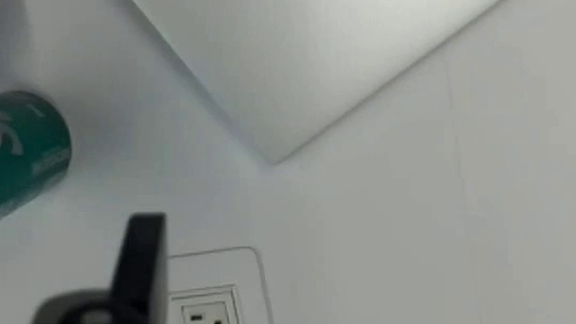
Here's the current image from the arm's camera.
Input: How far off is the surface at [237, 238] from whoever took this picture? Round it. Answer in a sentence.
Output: That's 47 centimetres.
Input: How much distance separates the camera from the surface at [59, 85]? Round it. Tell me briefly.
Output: Estimated at 46 centimetres.
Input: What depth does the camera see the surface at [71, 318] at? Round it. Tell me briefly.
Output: Approximately 11 centimetres.
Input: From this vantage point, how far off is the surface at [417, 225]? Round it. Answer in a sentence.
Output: It's 46 centimetres away.
